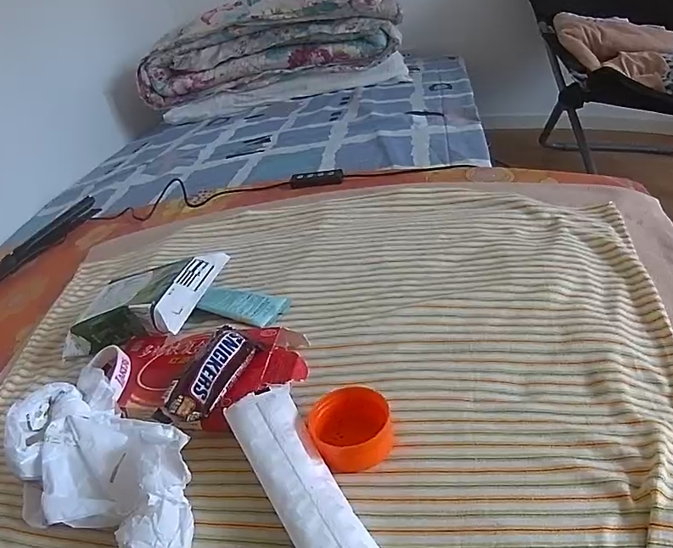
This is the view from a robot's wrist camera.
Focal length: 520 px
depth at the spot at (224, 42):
134.2cm.
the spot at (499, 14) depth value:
164.3cm.
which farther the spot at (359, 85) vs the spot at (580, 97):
The spot at (359, 85).
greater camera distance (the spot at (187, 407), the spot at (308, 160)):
The spot at (308, 160).
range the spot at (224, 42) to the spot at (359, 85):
38.7cm.
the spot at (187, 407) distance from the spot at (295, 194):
41.6cm.
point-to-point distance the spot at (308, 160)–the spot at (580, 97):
65.4cm.
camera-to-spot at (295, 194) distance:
67.8cm.
